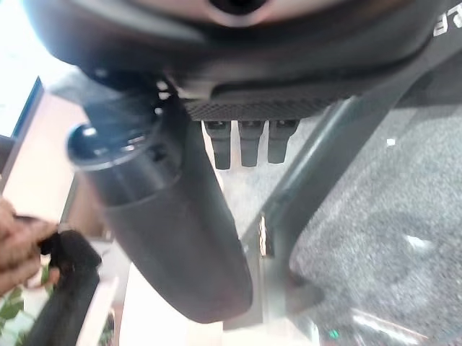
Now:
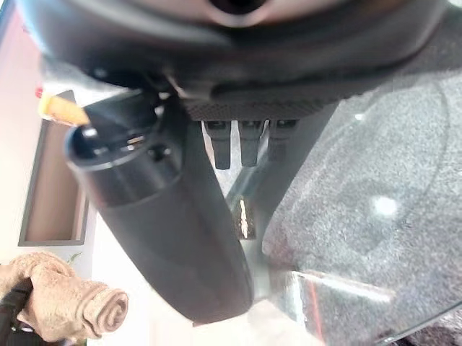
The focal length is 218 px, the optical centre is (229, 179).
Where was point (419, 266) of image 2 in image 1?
[451, 299]
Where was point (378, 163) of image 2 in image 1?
[412, 189]
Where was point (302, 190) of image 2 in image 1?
[330, 210]
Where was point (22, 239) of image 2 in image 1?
hidden
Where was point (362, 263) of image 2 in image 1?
[391, 291]
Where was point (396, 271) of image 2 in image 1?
[427, 302]
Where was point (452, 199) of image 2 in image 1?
out of view
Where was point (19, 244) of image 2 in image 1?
hidden
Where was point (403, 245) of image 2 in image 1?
[436, 276]
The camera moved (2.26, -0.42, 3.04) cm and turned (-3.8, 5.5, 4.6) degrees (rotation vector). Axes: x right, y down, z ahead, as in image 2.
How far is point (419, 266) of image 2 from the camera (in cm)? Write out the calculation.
Match in image 1: (451, 299)
Lens distortion: too large to triangulate
Estimated depth ≈ 39.8 cm
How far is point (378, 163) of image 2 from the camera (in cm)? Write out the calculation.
Match in image 1: (412, 189)
Lens distortion: small
With the camera's turn undone = (412, 189) rotated by (3.8, -5.5, -4.6) degrees = (379, 161)
Disparity in y = 161 - 163 = -2 px, too small to triangulate
Estimated depth ≈ 47.7 cm
